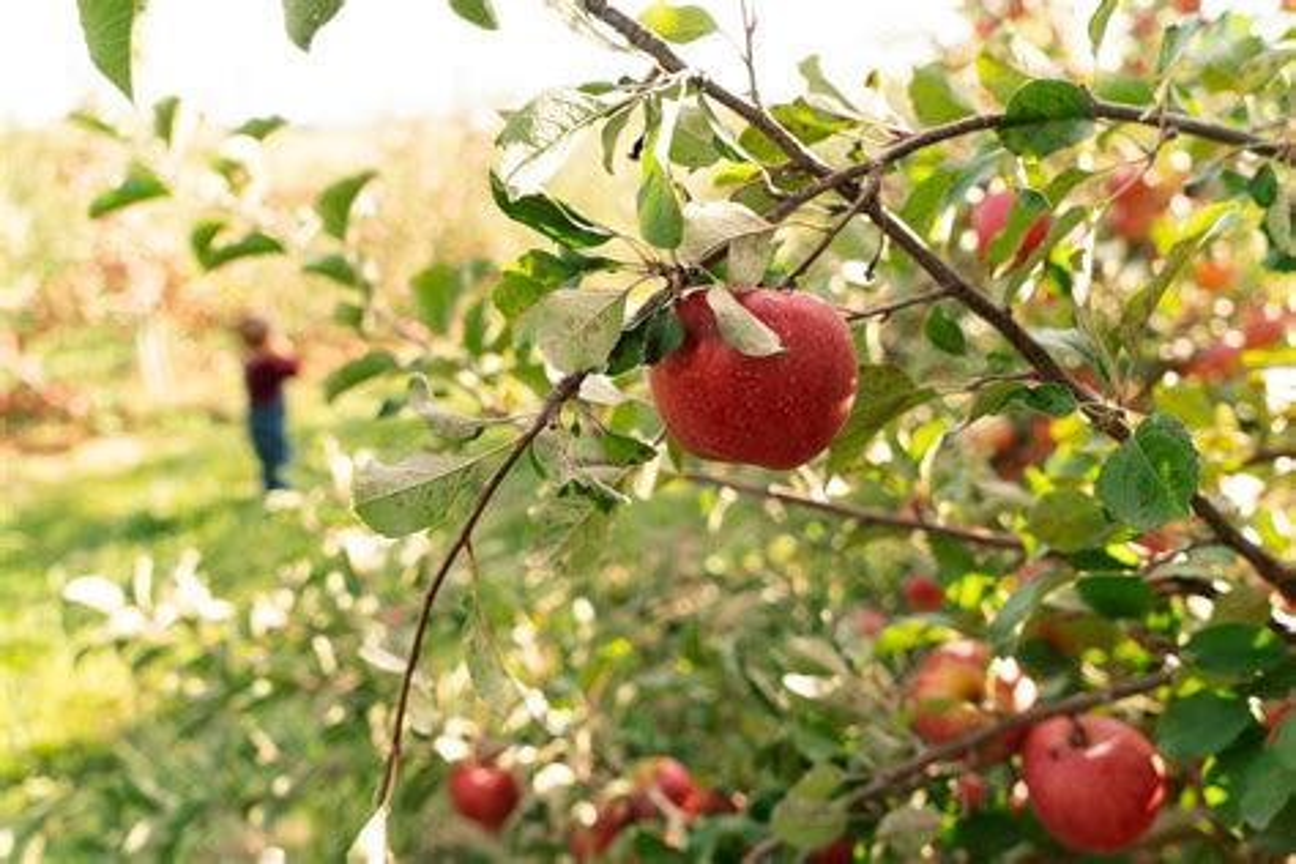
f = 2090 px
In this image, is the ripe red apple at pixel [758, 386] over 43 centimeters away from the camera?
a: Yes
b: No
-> a: Yes
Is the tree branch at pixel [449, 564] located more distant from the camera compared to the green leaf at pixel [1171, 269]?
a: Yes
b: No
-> b: No
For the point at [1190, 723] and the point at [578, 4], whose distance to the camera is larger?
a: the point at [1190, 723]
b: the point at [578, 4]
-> a: the point at [1190, 723]
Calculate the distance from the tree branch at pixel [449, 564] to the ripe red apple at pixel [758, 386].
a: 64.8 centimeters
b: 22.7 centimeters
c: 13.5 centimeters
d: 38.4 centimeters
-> c: 13.5 centimeters
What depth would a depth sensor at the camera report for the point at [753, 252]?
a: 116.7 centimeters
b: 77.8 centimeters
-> b: 77.8 centimeters
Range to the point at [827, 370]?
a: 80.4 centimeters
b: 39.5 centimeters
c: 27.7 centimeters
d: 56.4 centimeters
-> a: 80.4 centimeters
